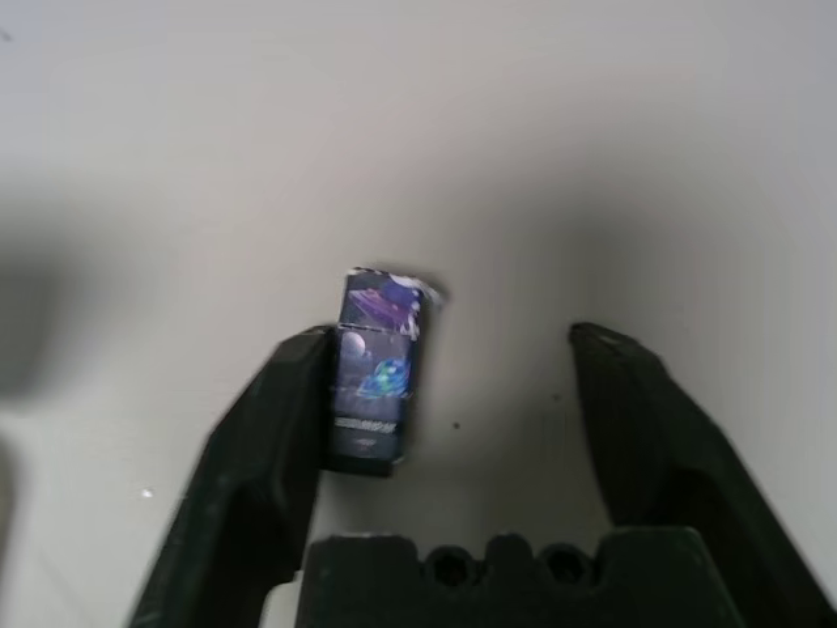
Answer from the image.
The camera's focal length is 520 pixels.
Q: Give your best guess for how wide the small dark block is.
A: 1.7 centimeters wide.
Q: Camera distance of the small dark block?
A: Roughly 10.8 centimeters.
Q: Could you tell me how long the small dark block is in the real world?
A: Around 4.2 centimeters long.
